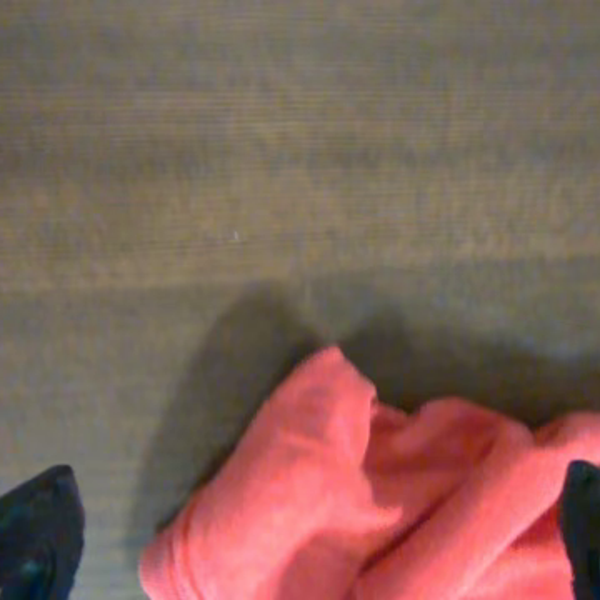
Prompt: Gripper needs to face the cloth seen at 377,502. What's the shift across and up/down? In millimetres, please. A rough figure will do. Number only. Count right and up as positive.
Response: 16, -50

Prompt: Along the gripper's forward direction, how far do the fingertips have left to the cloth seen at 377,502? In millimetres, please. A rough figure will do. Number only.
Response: 45

